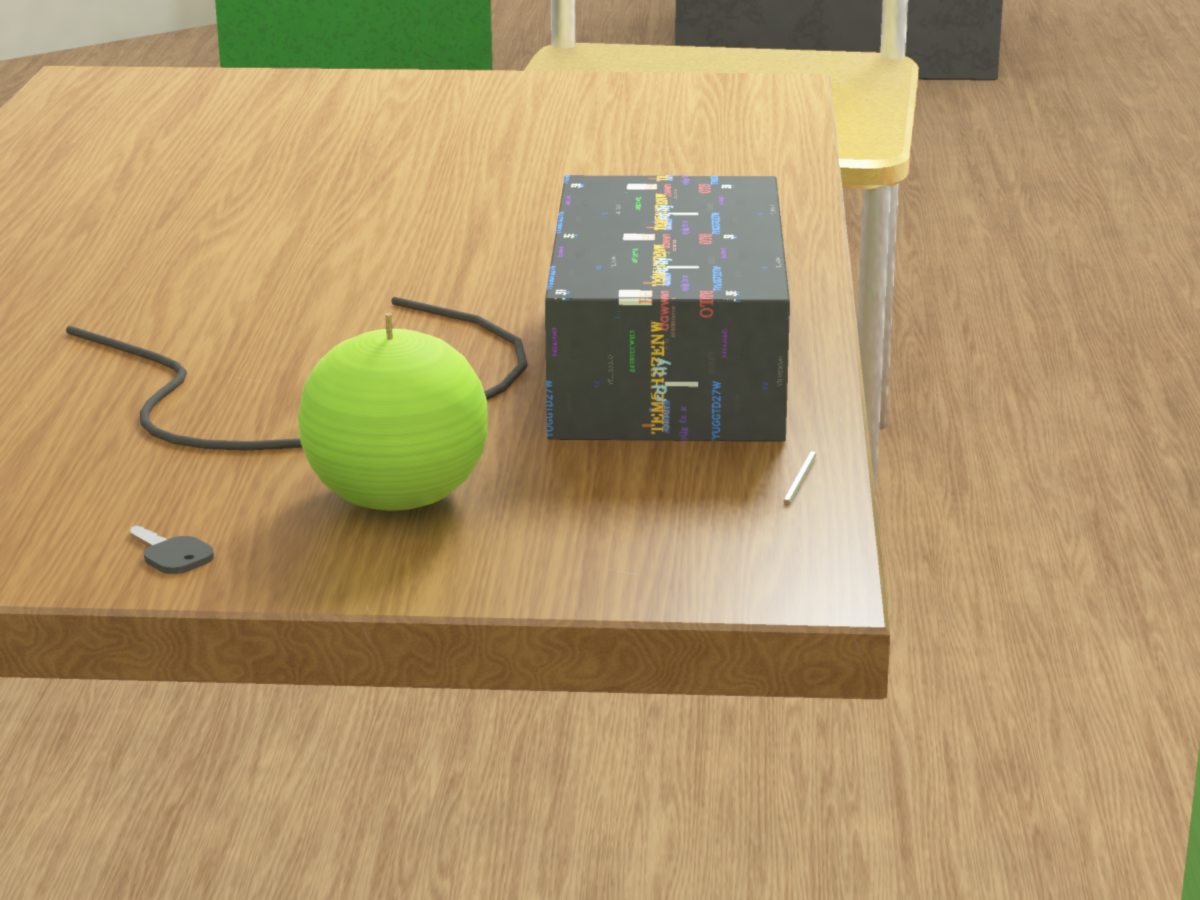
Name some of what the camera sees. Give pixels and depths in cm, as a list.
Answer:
- box (667,310): 95.5 cm

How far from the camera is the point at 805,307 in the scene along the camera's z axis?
112.0cm

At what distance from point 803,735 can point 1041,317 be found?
3.767 feet

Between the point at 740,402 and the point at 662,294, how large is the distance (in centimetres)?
5.6

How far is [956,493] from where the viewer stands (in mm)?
2673

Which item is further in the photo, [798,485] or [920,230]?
[920,230]

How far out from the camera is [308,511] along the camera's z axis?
921 millimetres

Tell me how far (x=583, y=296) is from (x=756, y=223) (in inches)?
4.64

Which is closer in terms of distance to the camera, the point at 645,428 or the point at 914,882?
the point at 645,428

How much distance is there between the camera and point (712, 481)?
94.4cm

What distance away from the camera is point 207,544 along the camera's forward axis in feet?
2.916

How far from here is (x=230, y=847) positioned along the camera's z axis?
6.679 ft

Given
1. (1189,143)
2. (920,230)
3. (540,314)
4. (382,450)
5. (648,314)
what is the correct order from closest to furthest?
(382,450) → (648,314) → (540,314) → (920,230) → (1189,143)

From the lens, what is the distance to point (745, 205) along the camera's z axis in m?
1.061

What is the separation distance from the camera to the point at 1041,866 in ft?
6.568

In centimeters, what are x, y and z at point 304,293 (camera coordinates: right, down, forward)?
(-14.5, -7.7, 114.2)

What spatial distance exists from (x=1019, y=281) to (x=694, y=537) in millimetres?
2480

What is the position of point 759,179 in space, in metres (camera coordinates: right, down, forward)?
(0.075, -0.127, 1.096)
